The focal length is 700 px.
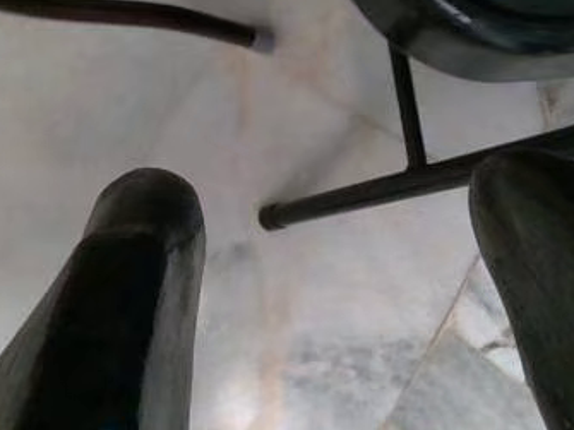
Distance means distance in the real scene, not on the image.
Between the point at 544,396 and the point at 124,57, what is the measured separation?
0.616 m

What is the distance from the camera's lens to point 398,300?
0.663m

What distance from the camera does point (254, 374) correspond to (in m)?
0.643

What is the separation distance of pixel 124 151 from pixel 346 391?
11.99 inches

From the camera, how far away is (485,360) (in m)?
0.668

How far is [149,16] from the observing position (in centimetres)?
56.1

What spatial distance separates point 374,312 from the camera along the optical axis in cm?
66.0

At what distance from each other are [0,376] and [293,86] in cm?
62.1

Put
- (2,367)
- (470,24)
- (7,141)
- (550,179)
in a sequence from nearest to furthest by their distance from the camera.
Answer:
(2,367)
(550,179)
(470,24)
(7,141)

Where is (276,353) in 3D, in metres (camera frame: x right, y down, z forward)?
(-0.009, 0.127, 0.647)

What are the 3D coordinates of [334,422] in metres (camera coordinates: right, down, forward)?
(0.045, 0.189, 0.647)

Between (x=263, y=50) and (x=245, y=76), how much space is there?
0.102 feet

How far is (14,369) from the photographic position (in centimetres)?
6.2

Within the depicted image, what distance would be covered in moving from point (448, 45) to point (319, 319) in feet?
1.384

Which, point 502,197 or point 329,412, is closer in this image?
point 502,197

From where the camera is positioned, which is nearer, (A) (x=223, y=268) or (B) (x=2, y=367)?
(B) (x=2, y=367)

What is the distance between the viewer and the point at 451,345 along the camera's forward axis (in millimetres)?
666

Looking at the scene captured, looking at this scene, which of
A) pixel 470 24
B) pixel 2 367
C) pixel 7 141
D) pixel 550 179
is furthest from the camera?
pixel 7 141

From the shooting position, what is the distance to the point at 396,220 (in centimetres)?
66.9

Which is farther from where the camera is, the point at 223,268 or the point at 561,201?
the point at 223,268

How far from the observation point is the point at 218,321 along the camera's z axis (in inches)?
25.31

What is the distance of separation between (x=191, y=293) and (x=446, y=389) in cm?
61.5

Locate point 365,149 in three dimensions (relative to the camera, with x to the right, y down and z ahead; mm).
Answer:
(78, -64, 671)
